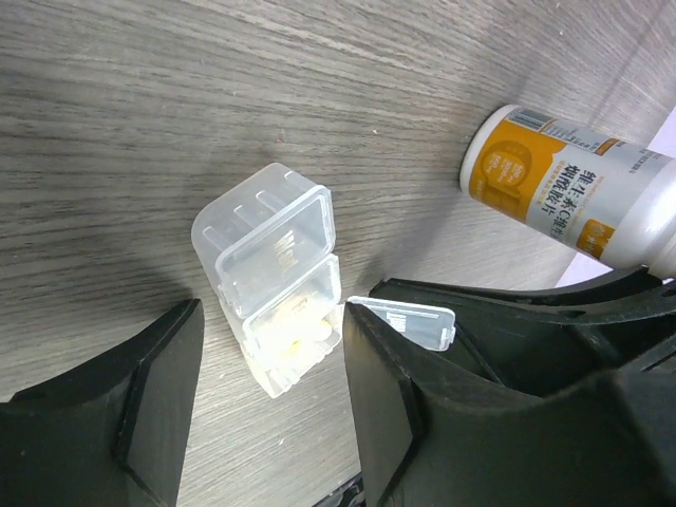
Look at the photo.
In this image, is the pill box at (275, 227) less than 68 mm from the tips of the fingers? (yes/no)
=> yes
